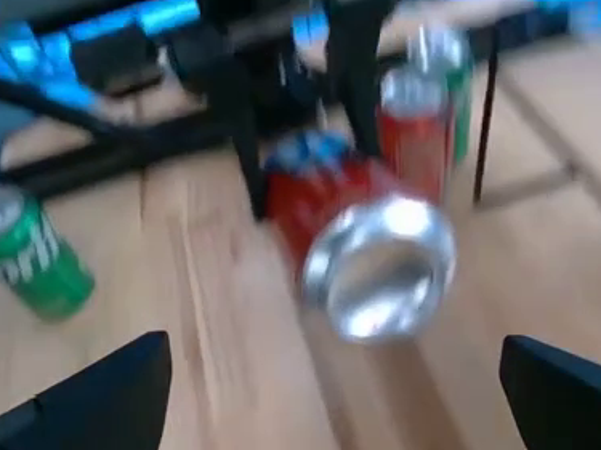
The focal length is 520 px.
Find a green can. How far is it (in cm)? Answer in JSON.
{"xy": [18, 245], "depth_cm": 41.8}
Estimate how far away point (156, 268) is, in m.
0.520
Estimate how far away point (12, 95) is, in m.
0.519
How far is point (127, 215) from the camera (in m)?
0.578
